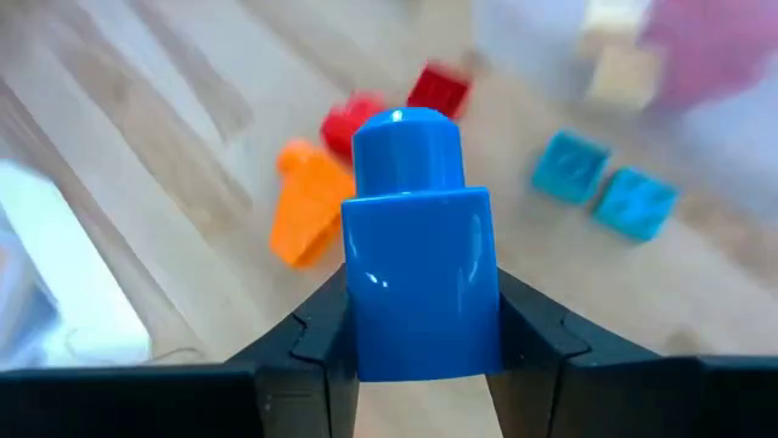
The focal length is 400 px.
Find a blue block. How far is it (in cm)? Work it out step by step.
Location: (571, 164)
Endpoints: (557, 198), (583, 140)
Size in pixels = √((583 − 557)² + (198 − 140)²) = 64 px
Real size ≈ 3.6 cm
Distance from the camera = focal length × real size / size in pixels = 400 × 3.6 / 64 = 22.5 cm
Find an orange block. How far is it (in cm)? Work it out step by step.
Location: (320, 186)
Endpoints: (280, 258), (326, 153)
Size in pixels = √((326 − 280)² + (258 − 153)²) = 115 px
Real size ≈ 6.6 cm
Distance from the camera = focal length × real size / size in pixels = 400 × 6.6 / 115 = 23.0 cm
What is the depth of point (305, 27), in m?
0.290
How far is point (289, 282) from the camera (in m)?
0.255
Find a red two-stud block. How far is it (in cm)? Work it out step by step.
Location: (439, 93)
Endpoints: (416, 82), (464, 100)
Size in pixels = √((464 − 416)² + (100 − 82)²) = 51 px
Real size ≈ 3.2 cm
Distance from the camera = focal length × real size / size in pixels = 400 × 3.2 / 51 = 25.1 cm
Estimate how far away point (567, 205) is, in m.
0.240
